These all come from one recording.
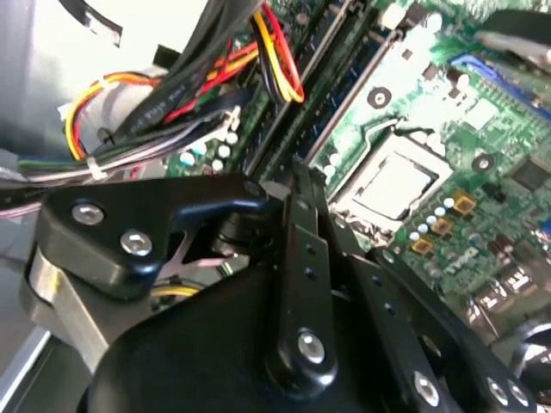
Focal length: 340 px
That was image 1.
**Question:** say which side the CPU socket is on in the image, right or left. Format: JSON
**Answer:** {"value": "right"}

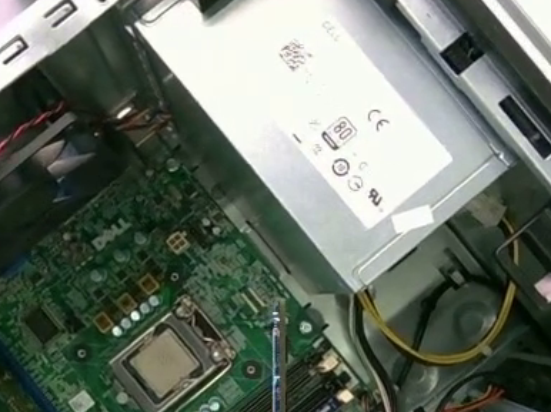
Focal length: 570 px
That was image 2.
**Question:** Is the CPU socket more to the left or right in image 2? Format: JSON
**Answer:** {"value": "left"}

